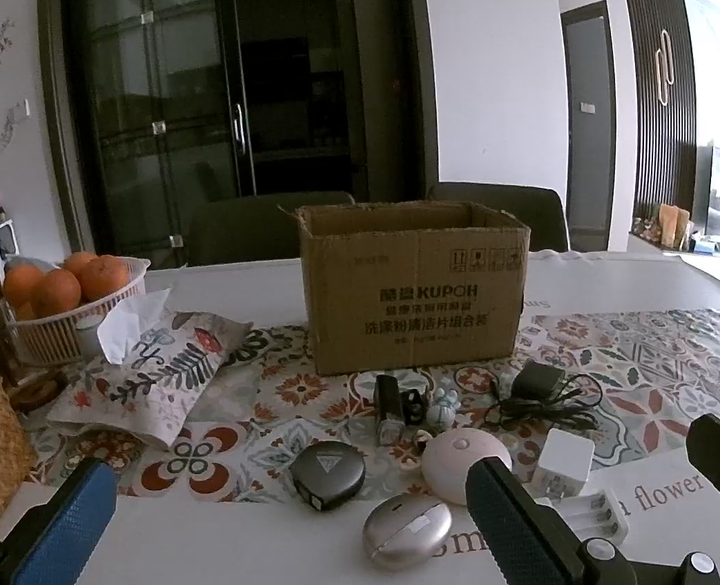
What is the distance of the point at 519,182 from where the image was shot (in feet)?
5.35

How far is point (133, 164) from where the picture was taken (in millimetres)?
1558

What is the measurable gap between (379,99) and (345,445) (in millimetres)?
1671

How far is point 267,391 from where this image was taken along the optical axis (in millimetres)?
416

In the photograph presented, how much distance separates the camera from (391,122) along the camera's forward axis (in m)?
1.73

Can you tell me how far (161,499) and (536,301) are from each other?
1.855ft

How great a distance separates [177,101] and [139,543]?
1.68 meters

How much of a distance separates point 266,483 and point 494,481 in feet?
0.83

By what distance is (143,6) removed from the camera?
1.30 meters

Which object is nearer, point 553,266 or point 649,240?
point 553,266

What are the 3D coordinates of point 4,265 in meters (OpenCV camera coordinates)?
(-1.525, -0.169, 1.373)

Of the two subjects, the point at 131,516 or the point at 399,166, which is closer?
the point at 131,516

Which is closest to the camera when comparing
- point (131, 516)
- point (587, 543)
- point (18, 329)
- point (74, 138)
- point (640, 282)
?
point (587, 543)

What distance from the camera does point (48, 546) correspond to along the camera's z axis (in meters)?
0.06

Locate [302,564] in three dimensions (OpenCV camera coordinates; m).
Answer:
(-0.032, 0.175, 0.233)

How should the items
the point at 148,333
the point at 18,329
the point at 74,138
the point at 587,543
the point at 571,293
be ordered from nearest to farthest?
1. the point at 587,543
2. the point at 148,333
3. the point at 18,329
4. the point at 571,293
5. the point at 74,138

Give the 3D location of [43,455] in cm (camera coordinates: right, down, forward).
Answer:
(-30.1, 15.2, 30.2)

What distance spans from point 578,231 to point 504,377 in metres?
3.60

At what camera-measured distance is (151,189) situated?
160.9cm

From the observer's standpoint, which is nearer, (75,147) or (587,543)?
(587,543)

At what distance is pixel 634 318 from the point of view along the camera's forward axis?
0.56 meters

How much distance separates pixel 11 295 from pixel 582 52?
12.996 feet

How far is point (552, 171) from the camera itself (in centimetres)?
162.4
